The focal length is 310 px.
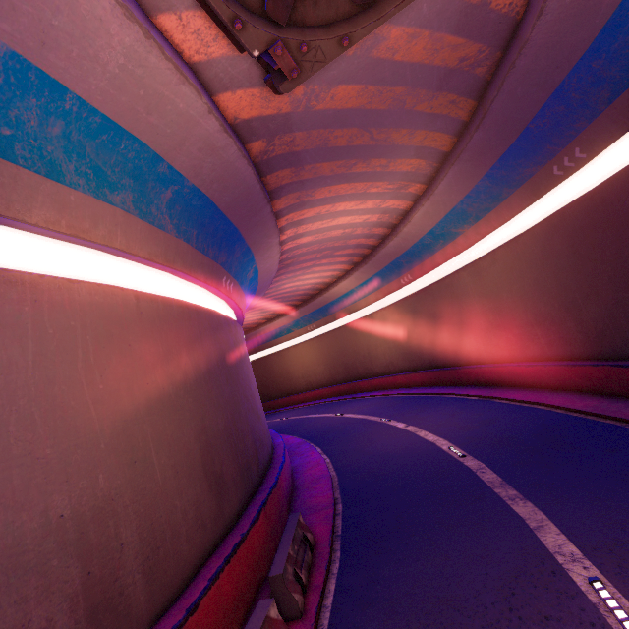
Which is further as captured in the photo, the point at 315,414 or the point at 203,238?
the point at 315,414

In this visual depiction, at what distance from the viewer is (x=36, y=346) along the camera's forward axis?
513 centimetres

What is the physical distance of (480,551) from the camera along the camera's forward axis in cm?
667

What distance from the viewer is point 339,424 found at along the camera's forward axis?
22938mm

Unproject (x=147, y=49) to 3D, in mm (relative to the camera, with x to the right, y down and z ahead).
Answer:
(-2967, -4718, 5602)

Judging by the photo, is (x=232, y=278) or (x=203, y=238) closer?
(x=203, y=238)

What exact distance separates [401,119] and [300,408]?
3293 cm

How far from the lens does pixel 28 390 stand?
15.8ft

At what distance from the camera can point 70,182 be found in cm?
591

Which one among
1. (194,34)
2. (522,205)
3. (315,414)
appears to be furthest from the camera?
(315,414)

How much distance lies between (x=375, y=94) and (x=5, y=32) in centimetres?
869

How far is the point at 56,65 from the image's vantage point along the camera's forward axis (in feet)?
16.3

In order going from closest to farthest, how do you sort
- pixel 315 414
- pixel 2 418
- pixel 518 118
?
1. pixel 2 418
2. pixel 518 118
3. pixel 315 414

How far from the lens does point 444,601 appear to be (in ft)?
18.9

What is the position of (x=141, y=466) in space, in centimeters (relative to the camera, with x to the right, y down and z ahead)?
(-338, 296, 612)

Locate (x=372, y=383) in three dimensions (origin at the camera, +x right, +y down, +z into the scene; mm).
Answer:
(6014, 7126, 32344)

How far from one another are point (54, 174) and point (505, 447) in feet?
47.7

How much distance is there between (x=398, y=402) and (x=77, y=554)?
21937 millimetres

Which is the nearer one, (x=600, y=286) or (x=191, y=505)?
(x=191, y=505)

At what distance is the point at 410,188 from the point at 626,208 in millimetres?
8491

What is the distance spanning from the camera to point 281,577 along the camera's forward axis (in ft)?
20.7

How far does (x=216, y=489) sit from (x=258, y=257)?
10.5 m

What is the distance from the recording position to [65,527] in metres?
4.68
